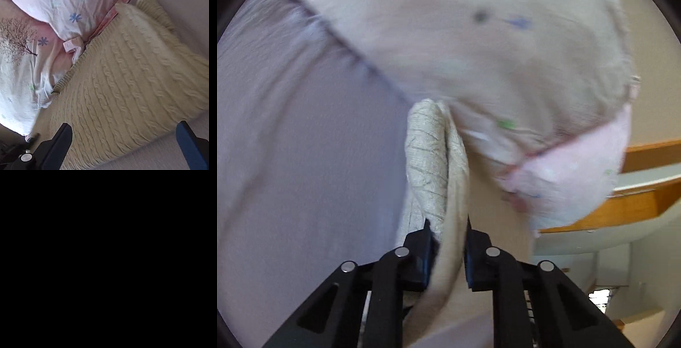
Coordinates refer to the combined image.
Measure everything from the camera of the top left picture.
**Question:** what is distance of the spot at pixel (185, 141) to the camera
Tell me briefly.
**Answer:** Depth: 0.084 m.

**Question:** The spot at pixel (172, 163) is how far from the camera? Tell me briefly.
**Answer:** 0.130 m.

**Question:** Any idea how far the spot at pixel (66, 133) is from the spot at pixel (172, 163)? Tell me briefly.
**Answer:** Around 0.103 m, point to point.

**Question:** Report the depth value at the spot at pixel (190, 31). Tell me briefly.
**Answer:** 0.158 m from the camera.

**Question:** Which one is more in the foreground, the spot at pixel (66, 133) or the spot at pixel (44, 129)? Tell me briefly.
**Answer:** Should be the spot at pixel (66, 133).

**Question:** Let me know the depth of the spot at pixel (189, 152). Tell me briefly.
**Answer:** The spot at pixel (189, 152) sits about 0.078 m away.

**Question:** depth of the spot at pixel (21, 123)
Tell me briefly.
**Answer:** 0.536 m, roughly.

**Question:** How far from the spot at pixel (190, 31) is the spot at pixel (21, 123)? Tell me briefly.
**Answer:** ~0.599 m

